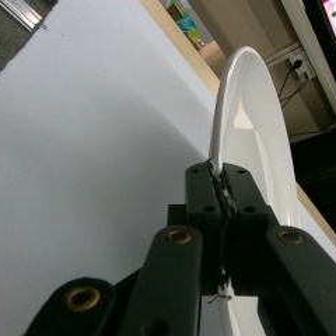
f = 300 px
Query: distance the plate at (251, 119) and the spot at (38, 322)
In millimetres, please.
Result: It comes to 223 millimetres.
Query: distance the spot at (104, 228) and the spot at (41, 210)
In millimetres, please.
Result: It comes to 35 millimetres.
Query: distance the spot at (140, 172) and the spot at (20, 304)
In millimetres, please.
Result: It comes to 102 millimetres.
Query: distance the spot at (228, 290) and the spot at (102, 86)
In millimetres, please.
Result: It comes to 153 millimetres.
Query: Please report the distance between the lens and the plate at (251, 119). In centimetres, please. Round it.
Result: It's about 24 centimetres away.
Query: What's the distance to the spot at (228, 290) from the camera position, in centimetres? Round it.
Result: It's 9 centimetres away.
